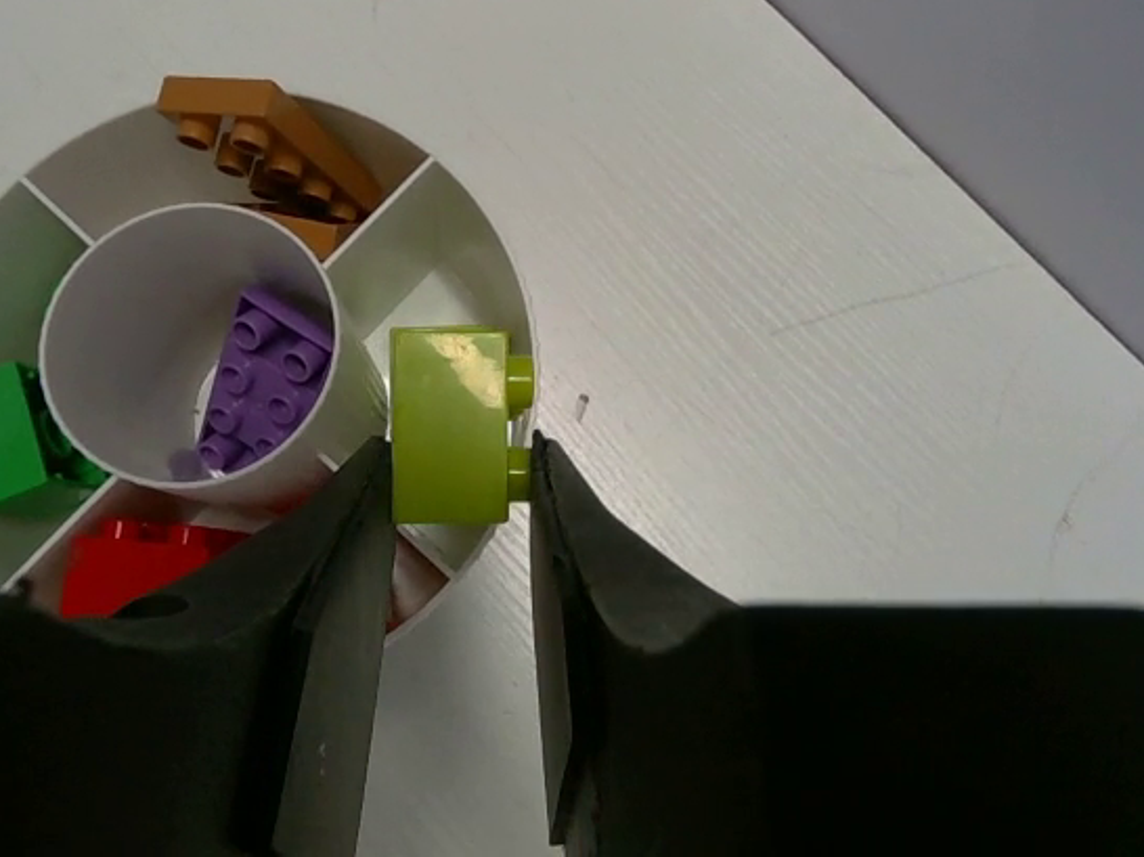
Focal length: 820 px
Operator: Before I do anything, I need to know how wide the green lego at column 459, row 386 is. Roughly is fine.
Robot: It measures about 2 cm.
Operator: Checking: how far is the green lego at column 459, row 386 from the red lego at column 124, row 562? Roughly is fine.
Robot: 10 cm
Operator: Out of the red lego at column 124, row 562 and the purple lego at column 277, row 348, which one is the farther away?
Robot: That would be the purple lego.
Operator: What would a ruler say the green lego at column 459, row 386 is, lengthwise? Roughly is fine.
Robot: Estimated 3 cm.
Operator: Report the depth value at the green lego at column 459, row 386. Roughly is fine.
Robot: The depth is 13 cm.
